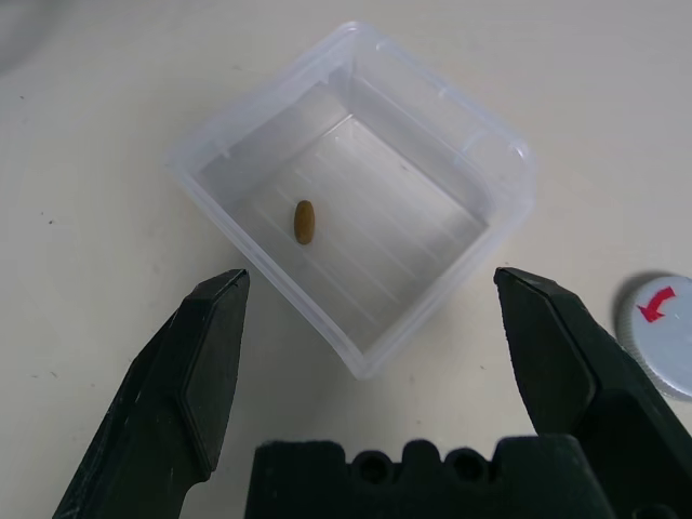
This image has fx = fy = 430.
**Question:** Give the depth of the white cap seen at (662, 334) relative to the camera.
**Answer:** 167 millimeters.

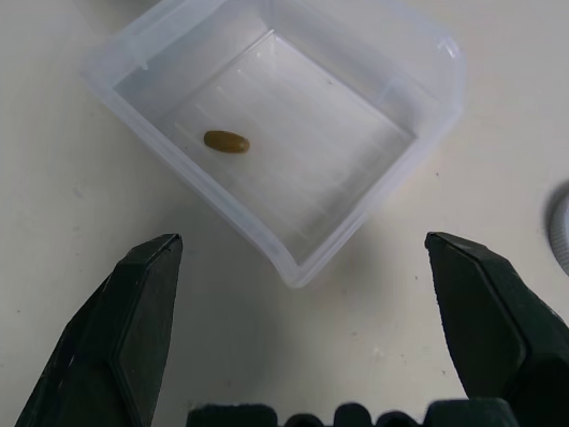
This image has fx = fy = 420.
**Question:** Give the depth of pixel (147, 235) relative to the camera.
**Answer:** 169 millimeters.

